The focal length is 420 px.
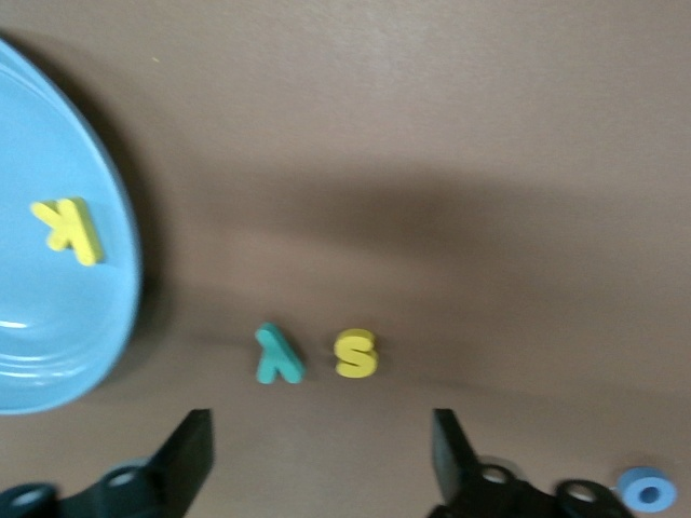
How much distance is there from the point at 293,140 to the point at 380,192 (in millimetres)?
45

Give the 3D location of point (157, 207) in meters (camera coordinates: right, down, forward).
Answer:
(-0.093, -0.027, 0.202)

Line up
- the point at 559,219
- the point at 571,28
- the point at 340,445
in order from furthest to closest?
the point at 340,445, the point at 559,219, the point at 571,28

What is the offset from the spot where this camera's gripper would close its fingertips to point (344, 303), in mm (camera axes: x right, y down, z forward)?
(8, -42, 45)

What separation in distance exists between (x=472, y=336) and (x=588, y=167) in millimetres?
92

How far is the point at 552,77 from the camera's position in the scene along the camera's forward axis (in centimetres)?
16.7

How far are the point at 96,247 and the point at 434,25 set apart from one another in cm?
18.4

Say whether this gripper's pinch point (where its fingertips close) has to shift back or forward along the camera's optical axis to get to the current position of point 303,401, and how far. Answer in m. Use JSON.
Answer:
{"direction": "forward", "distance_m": 0.067}

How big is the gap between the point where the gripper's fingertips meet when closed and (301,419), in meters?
0.078

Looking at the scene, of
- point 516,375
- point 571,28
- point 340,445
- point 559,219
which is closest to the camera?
point 571,28

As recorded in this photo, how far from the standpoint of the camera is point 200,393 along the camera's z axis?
0.237 m

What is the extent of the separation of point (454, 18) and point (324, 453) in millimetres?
228

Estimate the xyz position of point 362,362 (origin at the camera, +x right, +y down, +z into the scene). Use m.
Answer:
(0.007, 0.050, 0.212)

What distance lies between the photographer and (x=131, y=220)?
17.8 centimetres

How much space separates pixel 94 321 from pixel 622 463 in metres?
0.290

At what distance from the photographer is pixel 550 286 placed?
0.195 metres

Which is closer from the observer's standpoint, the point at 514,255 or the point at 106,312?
the point at 514,255

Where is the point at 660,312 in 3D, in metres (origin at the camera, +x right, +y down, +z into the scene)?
(0.145, 0.023, 0.194)

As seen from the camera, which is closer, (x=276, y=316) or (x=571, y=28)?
(x=571, y=28)

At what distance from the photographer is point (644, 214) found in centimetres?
18.0

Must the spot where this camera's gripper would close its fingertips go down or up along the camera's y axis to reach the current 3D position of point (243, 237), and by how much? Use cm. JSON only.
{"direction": "up", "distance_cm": 7.5}

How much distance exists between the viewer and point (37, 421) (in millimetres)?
257

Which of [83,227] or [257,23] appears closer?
[257,23]

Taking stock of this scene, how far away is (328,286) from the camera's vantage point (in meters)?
0.207

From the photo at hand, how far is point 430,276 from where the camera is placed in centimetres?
20.0

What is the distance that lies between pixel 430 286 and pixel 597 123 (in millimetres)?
98

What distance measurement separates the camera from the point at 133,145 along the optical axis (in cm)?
19.3
